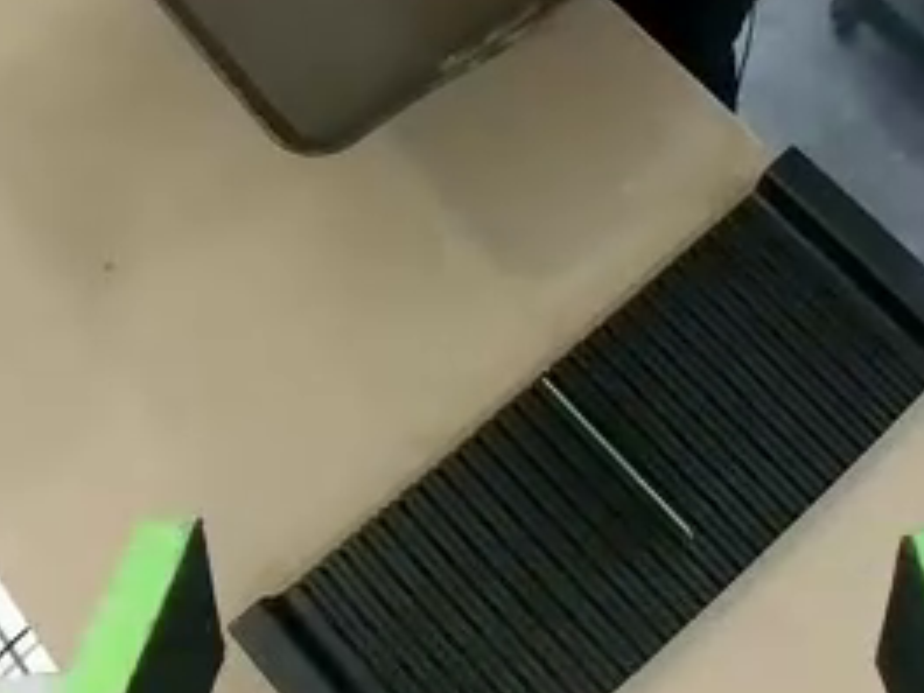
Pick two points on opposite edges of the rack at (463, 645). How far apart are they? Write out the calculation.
Real size ≈ 17.5 cm
Edges: (527, 390), (708, 603)
Size in pixels = √((708 − 527)² + (603 − 390)²) = 280 px
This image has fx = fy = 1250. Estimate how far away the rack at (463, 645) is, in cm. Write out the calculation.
Depth = focal length × real size ÷ size in pixels = 1250 × 17.5 ÷ 280 = 78.1 cm
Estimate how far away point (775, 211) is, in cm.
82.8
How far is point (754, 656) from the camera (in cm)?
72.9
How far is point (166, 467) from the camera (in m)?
0.785
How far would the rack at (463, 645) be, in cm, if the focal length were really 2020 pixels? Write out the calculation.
Depth = focal length × real size ÷ size in pixels = 2020 × 17.5 ÷ 280 = 126.2 cm
